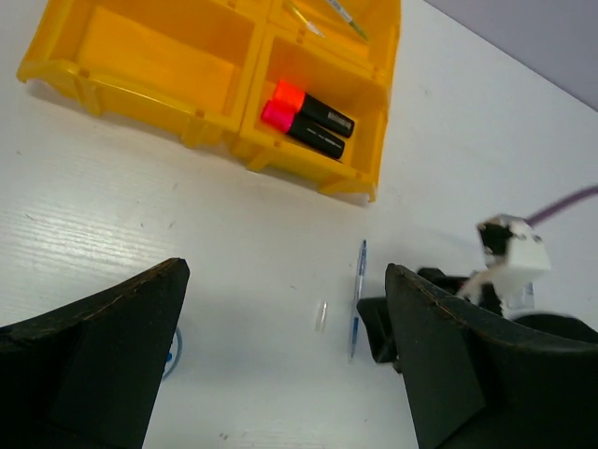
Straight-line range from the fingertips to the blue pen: 31.0 cm.
